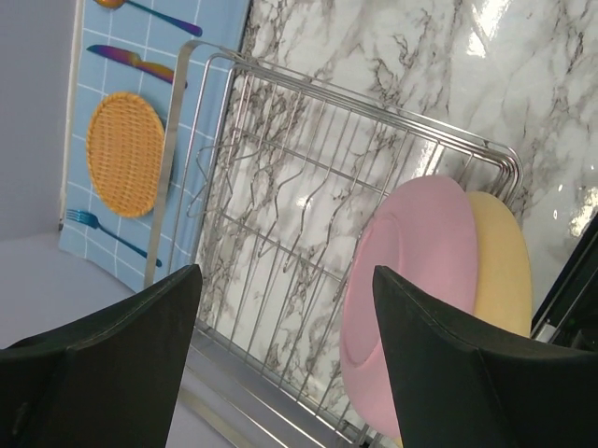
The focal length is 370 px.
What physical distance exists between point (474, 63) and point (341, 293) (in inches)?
10.30

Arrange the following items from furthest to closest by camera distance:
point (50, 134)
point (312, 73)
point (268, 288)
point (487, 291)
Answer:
1. point (50, 134)
2. point (268, 288)
3. point (312, 73)
4. point (487, 291)

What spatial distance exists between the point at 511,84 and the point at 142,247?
52.2 cm

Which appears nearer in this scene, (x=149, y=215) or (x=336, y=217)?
(x=336, y=217)

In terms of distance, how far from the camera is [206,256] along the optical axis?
0.507 meters

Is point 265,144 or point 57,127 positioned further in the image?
point 57,127

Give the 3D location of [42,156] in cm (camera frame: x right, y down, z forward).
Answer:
(-44.8, -12.5, 62.6)

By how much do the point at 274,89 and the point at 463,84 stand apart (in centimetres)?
20.2

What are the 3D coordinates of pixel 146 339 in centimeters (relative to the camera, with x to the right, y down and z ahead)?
(-4.2, 3.0, 9.9)

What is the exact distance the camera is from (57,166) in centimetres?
65.6

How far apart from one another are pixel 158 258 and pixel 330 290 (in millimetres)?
283

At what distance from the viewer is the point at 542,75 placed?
0.299 m

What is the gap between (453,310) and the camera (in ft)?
0.318

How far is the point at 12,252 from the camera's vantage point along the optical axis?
1.997 ft

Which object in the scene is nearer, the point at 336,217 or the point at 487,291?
the point at 487,291

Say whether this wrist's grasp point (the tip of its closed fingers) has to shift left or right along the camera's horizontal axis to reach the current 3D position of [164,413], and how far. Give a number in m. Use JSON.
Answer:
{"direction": "left", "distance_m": 0.036}

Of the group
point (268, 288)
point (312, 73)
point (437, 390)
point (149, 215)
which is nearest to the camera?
point (437, 390)

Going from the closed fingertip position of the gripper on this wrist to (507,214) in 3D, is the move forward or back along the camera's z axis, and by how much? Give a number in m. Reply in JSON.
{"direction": "forward", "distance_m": 0.071}

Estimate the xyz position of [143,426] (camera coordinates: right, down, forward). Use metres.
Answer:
(-0.042, 0.053, 0.097)

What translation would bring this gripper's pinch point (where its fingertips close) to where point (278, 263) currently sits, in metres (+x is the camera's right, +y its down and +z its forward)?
(-0.022, 0.025, 0.304)

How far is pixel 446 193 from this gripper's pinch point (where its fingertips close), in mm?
140

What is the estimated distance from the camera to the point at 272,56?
0.414 m

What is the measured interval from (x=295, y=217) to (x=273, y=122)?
114 mm

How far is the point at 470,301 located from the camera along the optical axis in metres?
0.193

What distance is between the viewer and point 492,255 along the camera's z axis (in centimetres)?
20.1

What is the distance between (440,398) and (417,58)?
33.8 cm

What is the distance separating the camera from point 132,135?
0.528 meters
